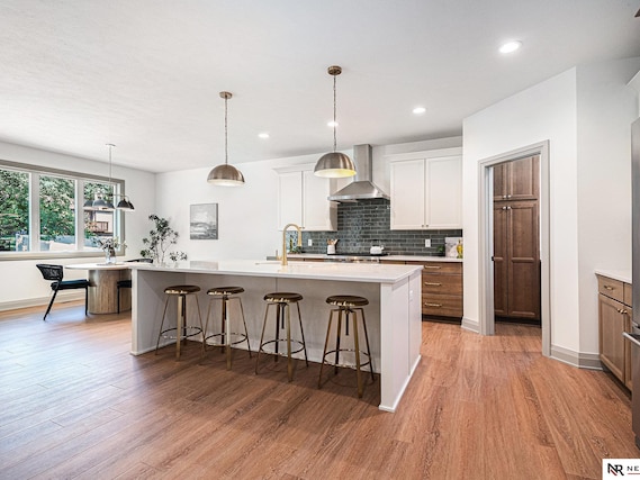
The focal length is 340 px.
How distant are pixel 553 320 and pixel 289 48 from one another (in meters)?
3.49

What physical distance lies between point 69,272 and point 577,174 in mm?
7913

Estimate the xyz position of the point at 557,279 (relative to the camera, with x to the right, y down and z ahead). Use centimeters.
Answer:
(229, 38, 330)

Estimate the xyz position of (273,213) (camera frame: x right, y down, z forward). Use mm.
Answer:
(-908, -535, 6820)

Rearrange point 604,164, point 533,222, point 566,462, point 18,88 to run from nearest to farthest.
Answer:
point 566,462, point 604,164, point 18,88, point 533,222

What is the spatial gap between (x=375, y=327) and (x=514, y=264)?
106 inches

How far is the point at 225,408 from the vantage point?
243 centimetres

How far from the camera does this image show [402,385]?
2639 mm

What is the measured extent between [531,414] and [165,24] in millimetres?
3702

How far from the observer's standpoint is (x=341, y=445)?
198 cm

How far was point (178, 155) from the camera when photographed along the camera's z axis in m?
6.53

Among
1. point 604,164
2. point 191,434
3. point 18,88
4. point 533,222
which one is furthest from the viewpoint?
point 533,222

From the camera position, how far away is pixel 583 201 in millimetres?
3071

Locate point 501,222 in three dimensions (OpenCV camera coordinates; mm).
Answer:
(2489, -248, 4701)

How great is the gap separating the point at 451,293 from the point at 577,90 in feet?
8.77

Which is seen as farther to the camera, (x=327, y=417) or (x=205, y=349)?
(x=205, y=349)

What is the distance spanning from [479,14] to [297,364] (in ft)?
10.4

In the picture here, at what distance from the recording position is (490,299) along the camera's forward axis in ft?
13.5

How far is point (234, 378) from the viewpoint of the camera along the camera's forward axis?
2941 mm

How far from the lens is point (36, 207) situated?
237 inches

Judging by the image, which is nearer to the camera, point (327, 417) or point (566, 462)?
point (566, 462)

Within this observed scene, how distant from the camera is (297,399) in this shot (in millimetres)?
2543

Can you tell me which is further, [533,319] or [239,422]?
[533,319]
